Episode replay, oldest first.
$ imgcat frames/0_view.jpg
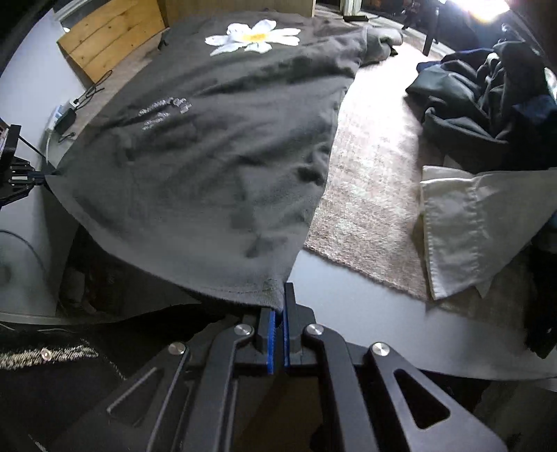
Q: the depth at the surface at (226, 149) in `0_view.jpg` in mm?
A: 201 mm.
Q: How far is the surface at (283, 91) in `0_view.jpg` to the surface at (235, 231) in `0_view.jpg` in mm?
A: 192 mm.
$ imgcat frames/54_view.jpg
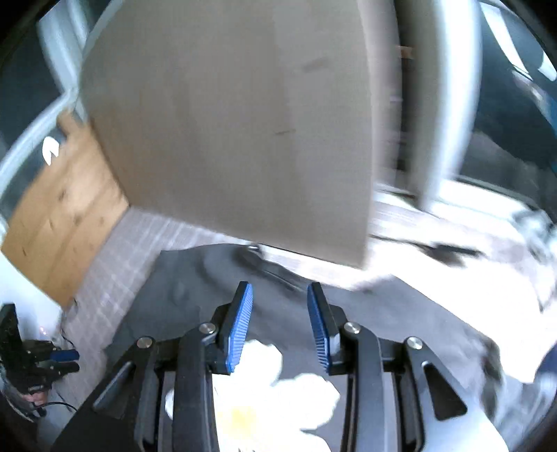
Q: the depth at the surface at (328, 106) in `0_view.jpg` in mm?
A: 220 mm.
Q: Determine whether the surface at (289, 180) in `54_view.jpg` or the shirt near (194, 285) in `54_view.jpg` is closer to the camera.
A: The surface at (289, 180) in `54_view.jpg`.
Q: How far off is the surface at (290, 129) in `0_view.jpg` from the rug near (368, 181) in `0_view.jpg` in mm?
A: 97 mm.
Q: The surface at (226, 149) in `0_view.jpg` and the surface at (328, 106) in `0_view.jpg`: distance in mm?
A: 131 mm.
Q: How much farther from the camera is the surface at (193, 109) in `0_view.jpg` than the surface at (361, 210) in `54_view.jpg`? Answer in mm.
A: 31 mm.
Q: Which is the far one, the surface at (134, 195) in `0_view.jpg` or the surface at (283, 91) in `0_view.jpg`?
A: The surface at (283, 91) in `0_view.jpg`.
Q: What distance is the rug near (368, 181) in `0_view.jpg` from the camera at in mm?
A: 196 mm.
